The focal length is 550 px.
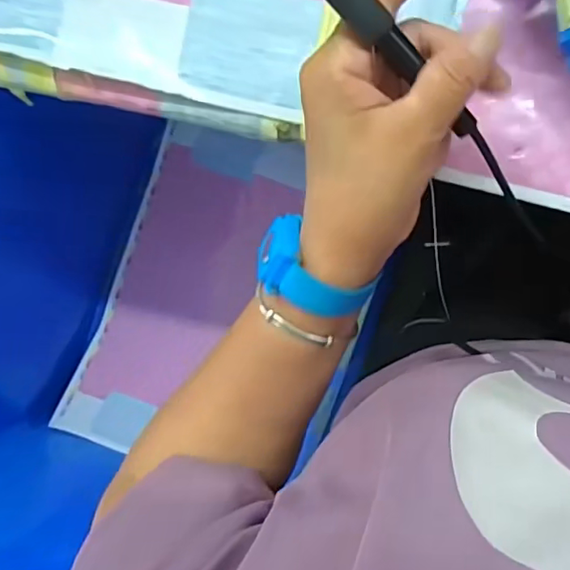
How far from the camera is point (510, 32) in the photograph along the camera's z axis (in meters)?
0.31

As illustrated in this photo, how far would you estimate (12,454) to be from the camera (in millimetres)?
947

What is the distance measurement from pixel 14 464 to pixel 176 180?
1.571 ft

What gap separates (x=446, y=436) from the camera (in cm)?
24.9

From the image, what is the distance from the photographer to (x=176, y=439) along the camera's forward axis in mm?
355

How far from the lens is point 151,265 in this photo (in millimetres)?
985

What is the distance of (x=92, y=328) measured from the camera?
996mm

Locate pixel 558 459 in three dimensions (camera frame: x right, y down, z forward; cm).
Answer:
(12.9, 8.2, 23.7)

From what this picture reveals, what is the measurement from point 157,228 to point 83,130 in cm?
19.5

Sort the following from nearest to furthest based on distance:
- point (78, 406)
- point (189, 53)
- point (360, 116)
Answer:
point (360, 116), point (189, 53), point (78, 406)

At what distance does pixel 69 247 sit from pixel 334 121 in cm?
73.9

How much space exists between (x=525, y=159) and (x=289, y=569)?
248mm

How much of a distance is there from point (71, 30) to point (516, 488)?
1.234ft

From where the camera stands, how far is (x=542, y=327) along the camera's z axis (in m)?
0.42

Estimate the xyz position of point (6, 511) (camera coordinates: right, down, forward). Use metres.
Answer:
(-0.376, 0.324, 0.960)

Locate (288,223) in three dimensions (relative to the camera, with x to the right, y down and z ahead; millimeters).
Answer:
(7, -33, 288)

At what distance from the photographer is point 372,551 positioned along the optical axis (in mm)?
207

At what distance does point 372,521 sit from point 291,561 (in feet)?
0.11

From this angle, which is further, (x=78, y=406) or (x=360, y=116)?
(x=78, y=406)

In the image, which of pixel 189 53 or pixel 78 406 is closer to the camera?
pixel 189 53

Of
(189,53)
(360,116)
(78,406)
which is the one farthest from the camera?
(78,406)

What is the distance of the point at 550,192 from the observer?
30.3 centimetres
